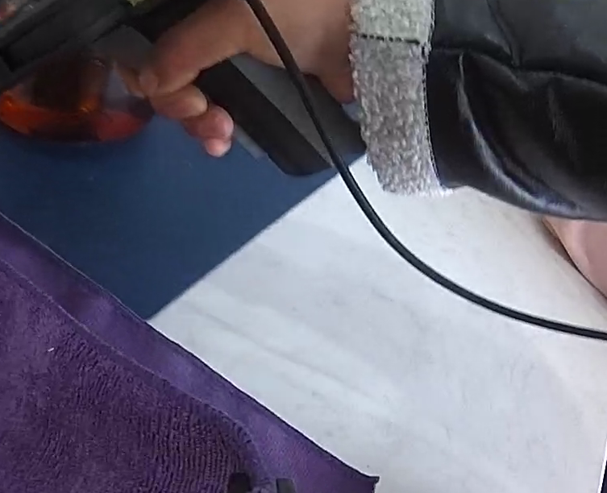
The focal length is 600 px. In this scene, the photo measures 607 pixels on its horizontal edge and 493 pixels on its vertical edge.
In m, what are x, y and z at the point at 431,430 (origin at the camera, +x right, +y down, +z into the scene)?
(0.068, 0.094, 0.296)

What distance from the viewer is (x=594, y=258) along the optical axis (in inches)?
18.97

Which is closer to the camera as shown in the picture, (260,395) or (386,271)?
(260,395)

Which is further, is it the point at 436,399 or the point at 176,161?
the point at 176,161

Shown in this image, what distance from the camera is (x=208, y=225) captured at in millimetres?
345

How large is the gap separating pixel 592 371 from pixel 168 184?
0.325 m

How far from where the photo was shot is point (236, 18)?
8.63 inches

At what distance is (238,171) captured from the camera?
39.7 cm

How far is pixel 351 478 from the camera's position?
25.3cm

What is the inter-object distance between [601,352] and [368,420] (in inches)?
9.79

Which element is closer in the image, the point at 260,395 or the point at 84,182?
the point at 260,395

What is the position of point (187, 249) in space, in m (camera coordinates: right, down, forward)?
(-0.063, 0.001, 0.324)

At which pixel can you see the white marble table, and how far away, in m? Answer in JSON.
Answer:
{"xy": [393, 362], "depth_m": 0.322}

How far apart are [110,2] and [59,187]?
148mm

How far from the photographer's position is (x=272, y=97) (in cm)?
23.7

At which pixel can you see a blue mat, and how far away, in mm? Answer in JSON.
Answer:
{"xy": [119, 201], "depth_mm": 332}

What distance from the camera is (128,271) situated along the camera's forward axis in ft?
0.971

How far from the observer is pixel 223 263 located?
327 millimetres

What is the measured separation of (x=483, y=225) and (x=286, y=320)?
0.238 metres
